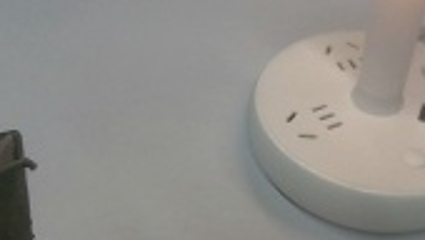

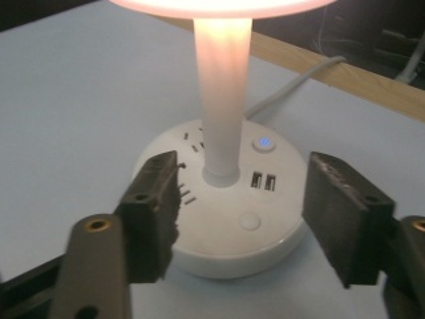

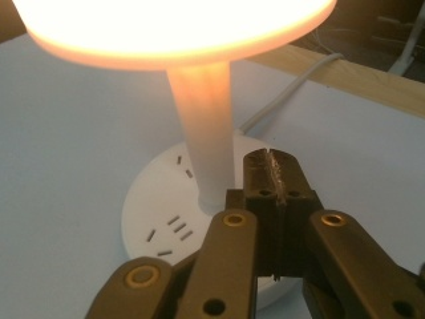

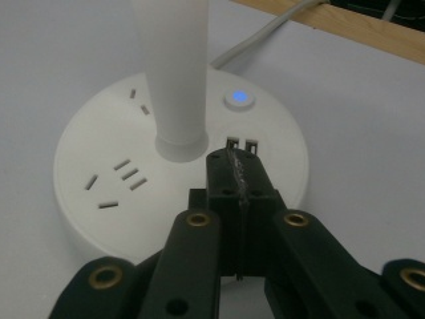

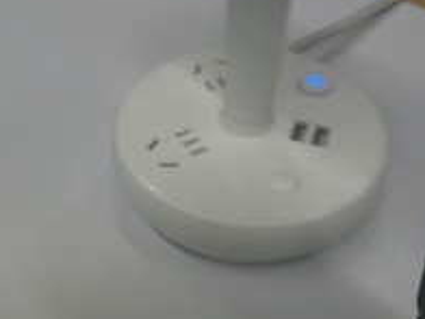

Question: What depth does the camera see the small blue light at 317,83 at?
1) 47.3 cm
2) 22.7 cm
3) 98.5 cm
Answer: 2)

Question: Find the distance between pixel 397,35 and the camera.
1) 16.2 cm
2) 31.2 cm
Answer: 2)

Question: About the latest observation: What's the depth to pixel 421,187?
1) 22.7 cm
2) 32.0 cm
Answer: 1)

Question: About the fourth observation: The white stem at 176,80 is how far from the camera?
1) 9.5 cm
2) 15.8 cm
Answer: 1)

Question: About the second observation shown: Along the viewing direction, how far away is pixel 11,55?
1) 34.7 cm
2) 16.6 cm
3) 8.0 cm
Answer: 1)

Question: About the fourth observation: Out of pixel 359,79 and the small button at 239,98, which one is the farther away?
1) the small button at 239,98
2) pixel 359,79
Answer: 2)

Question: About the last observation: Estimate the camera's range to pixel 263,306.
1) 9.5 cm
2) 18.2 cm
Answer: 2)

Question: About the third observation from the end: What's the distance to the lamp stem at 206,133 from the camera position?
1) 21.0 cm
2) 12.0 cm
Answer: 2)

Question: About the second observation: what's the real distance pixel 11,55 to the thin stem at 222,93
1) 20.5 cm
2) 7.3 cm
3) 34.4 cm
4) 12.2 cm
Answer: 3)

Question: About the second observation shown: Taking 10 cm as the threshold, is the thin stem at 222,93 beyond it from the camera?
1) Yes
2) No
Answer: 1)

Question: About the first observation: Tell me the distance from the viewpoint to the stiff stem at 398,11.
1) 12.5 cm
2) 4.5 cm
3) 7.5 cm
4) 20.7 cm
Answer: 4)

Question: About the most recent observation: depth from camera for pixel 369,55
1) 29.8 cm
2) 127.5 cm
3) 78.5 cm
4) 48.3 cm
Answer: 1)

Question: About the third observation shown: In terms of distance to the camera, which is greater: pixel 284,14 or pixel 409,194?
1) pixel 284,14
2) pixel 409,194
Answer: 2)

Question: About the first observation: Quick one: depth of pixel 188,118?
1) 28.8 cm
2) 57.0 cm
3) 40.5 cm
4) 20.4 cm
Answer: 1)

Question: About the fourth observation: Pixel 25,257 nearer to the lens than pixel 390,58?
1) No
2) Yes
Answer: 2)

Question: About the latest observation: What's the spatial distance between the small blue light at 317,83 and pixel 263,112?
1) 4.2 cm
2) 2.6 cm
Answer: 1)

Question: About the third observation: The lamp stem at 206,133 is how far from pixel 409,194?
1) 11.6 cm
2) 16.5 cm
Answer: 2)

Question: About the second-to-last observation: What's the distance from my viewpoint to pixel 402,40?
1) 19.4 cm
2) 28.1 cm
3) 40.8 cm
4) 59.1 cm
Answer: 2)

